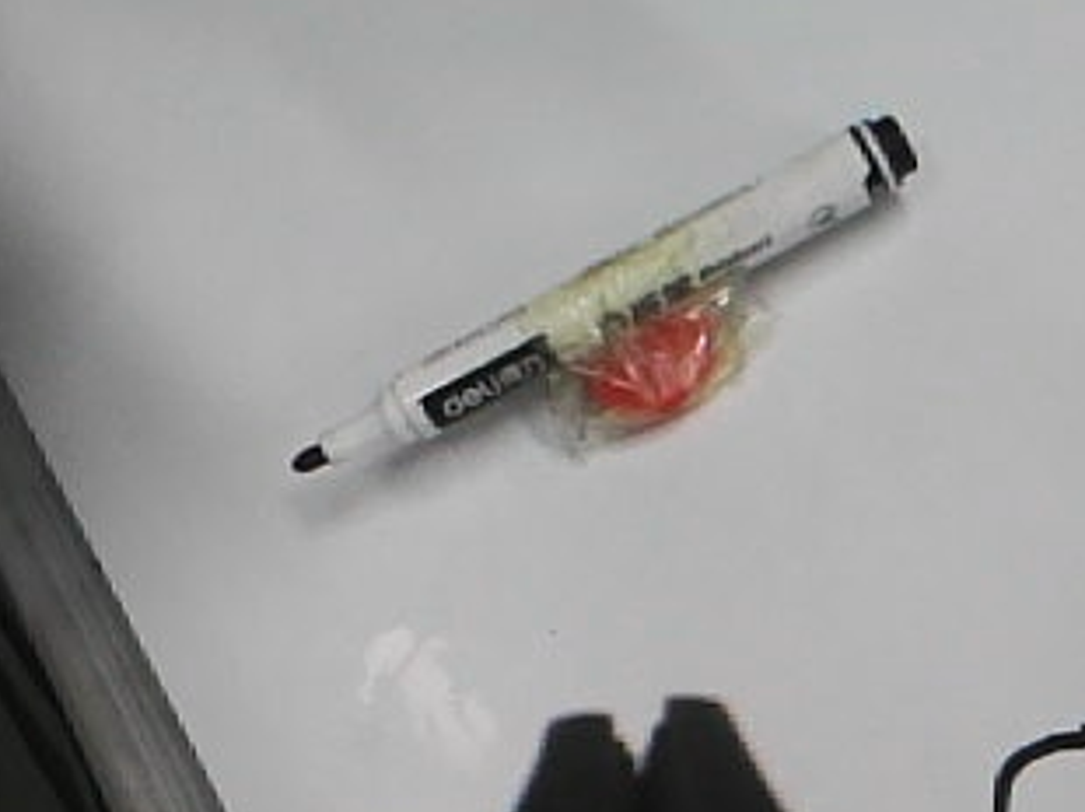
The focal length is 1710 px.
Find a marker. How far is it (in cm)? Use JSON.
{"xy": [848, 169], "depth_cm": 35.1}
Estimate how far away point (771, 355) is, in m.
0.344
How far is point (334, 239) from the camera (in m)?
0.395
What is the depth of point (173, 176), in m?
0.420
